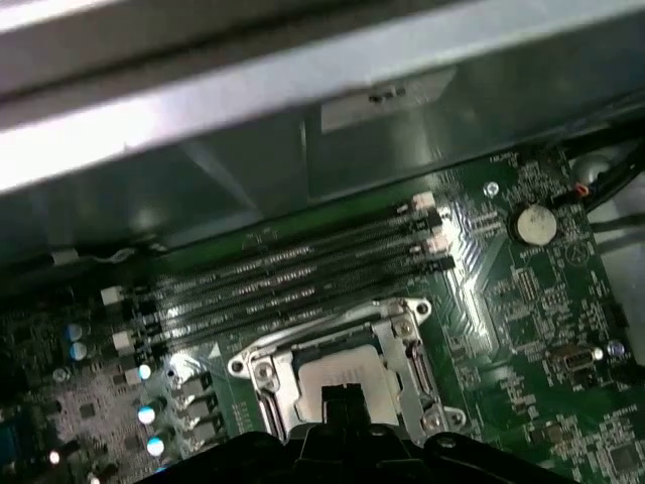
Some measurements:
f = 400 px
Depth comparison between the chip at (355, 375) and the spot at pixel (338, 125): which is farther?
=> The chip at (355, 375) is the farther one.
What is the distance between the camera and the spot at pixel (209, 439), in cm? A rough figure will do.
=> 19cm, roughly.
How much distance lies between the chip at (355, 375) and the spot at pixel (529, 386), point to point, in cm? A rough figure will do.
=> About 9cm.
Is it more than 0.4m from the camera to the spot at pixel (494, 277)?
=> No.
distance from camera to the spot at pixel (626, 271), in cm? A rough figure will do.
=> That's 22cm.
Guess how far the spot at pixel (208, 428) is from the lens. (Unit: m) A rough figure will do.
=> The depth is 0.18m.
